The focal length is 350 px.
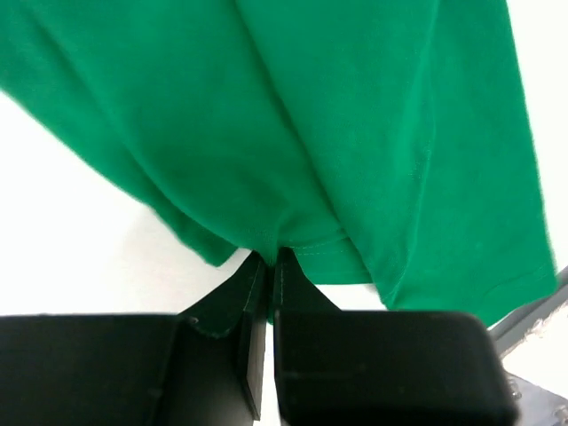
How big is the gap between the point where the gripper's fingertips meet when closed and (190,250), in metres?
0.04

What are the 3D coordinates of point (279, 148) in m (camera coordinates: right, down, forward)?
(-0.003, -0.027, 0.133)

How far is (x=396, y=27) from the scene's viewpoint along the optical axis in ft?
0.37

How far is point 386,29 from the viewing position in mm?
114

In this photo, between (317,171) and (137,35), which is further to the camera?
(317,171)

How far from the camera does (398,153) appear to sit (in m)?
0.14

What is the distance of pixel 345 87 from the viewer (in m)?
0.12

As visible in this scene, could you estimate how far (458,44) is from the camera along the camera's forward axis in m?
0.12

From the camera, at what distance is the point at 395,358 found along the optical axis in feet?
0.10

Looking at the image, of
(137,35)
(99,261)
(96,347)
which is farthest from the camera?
(99,261)

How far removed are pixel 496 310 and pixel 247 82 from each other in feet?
0.56

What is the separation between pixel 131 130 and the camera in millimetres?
125

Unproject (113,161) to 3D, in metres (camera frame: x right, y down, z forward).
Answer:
(-0.066, -0.022, 0.132)

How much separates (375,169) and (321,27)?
0.06 meters

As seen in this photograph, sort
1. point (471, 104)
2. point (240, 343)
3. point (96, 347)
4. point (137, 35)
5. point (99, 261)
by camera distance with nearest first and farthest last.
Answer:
point (96, 347)
point (240, 343)
point (137, 35)
point (471, 104)
point (99, 261)

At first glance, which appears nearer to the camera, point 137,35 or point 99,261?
point 137,35

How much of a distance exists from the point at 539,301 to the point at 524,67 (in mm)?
134

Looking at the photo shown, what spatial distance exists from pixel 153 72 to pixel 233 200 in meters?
0.05

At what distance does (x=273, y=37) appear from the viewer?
0.11 meters

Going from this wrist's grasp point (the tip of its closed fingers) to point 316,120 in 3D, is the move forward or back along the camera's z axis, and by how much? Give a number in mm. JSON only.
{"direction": "back", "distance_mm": 23}

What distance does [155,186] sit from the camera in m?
0.14

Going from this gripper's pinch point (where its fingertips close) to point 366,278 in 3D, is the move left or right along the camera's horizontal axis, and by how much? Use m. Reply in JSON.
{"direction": "right", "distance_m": 0.046}

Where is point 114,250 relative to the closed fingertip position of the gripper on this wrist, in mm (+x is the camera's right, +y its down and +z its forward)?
(-70, -2, 3)

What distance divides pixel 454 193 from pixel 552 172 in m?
0.05

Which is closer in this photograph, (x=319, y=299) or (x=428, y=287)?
(x=319, y=299)

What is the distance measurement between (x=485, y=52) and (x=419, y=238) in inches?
3.09

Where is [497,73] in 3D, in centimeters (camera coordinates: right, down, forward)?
(7.7, -5.3, 12.6)
